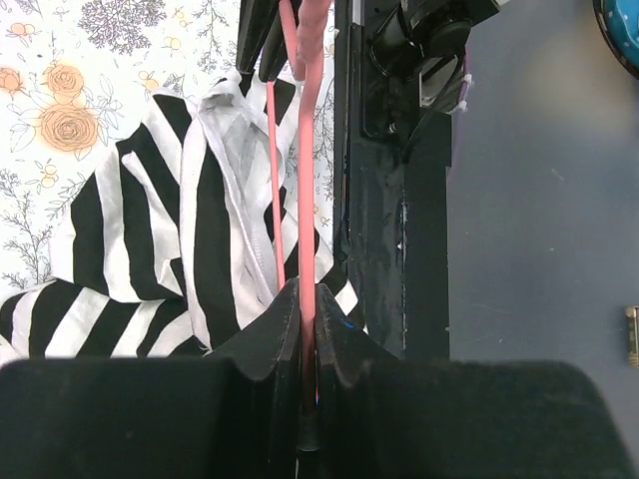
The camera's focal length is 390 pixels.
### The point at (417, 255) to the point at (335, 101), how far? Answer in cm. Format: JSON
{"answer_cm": 18.3}

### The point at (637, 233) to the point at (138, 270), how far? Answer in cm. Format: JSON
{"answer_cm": 64.4}

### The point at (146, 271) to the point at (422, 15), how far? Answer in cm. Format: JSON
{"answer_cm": 29.5}

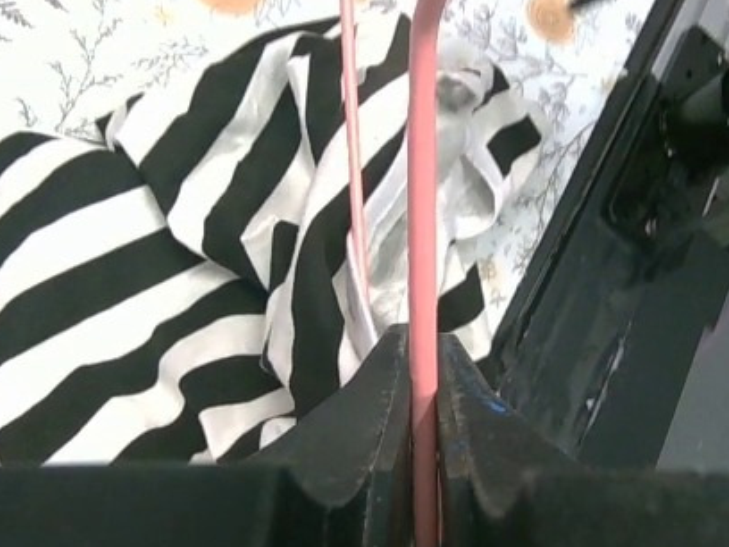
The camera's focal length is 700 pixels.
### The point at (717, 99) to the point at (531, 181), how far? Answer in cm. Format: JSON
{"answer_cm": 13.1}

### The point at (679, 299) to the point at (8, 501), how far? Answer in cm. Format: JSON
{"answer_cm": 47.9}

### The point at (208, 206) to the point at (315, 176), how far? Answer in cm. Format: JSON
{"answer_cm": 4.8}

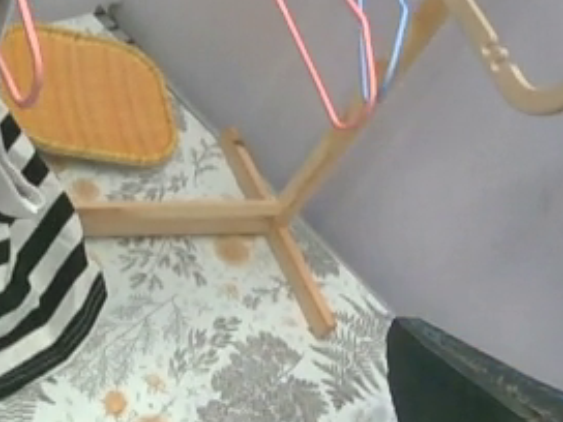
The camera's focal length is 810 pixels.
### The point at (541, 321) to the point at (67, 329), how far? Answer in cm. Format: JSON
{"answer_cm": 46.5}

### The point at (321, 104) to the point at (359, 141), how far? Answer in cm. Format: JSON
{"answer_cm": 5.9}

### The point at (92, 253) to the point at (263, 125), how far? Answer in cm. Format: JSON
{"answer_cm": 30.6}

